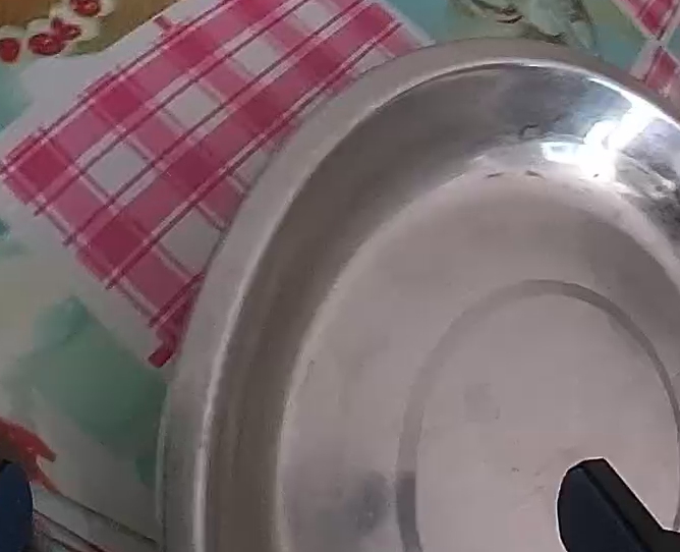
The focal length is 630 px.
Operator: Please determine whether the spot at (174, 502) is closer to the camera than the spot at (611, 30). True or false?
Robot: True
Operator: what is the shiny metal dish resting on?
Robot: a colorful patterned table covering
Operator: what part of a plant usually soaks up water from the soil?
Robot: the roots
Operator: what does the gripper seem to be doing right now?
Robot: it's hovering over an empty metal dish, maybe about to pick something up or put something down.
Operator: distance camera the steel plate near (498, 422)
Reply in plain English.
Robot: The camera is 0.161m from the steel plate near (498, 422).
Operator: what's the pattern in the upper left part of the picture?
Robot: a pink and white checked print
Operator: Estimate depth: the spot at (507, 418). Reply in plain English.
Robot: The spot at (507, 418) sits about 0.163m away.
Operator: the spot at (602, 444) vs the spot at (133, 112), which is further away
Reply in plain English.
Robot: The spot at (602, 444), I'd say.
